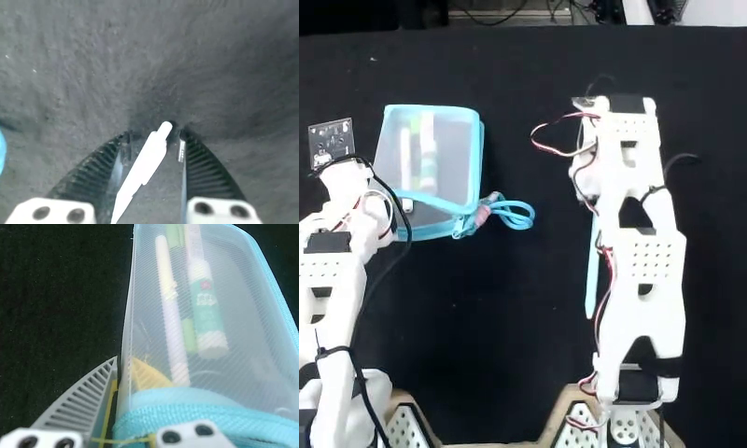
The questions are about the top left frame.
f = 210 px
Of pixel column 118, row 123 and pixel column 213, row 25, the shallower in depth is pixel column 213, row 25.
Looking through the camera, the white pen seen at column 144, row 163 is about 5.1 inches away.
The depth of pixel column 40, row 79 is 4.1 inches.
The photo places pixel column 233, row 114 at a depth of 4.3 inches.
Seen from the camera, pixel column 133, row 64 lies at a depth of 3.8 inches.
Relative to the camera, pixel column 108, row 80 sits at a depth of 4.0 inches.
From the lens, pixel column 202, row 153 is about 4.2 inches away.
